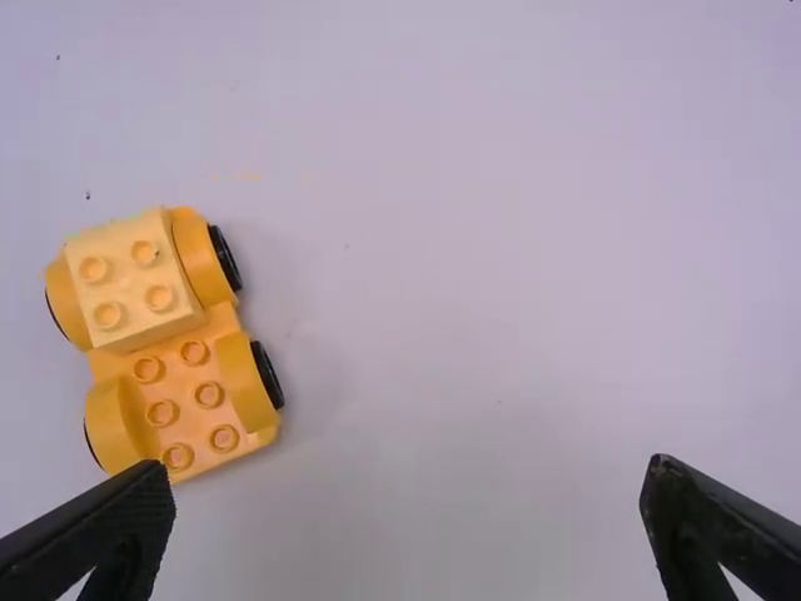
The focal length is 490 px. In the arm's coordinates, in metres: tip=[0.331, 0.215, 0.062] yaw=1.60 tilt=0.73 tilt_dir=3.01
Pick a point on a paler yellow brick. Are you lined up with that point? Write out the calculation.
Paler yellow brick: at (129, 287)
Where the gripper would land, going straight down: (370, 464)
Error right in the picture: about -0.079 m
Error up in the picture: about 0.056 m
Picture right, in the arm's axes = (cos(yaw), sin(yaw)) = (cos(1.60), sin(1.60)) = (-0.029, 1.000)
Picture up, in the arm's axes = (-sin(yaw), cos(yaw)) = (-1.000, -0.029)
Move = error right * picture right + error up * picture up = -0.079 * (-0.029, 1.000) + 0.056 * (-1.000, -0.029) = (-0.054, -0.081) m
Target = tip + move = (0.331, 0.215) + (-0.054, -0.081) = (0.277, 0.134) m
Length of the move = sqrt((-0.054)^2 + (-0.081)^2) = 0.097 m
Lined up (within 0.02 m)? 0.097 >= 0.02, so no
